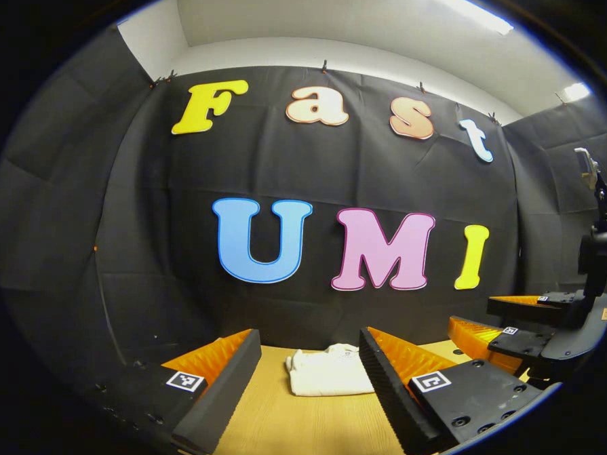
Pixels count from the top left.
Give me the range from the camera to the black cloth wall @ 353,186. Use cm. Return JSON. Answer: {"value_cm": 71.3}
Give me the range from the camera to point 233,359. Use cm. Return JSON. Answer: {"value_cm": 9.3}
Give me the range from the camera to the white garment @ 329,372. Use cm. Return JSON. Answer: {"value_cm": 51.9}
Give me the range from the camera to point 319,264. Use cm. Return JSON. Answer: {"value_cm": 71.5}
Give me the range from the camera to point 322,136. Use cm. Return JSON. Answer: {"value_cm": 73.1}
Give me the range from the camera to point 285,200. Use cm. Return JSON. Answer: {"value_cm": 72.1}
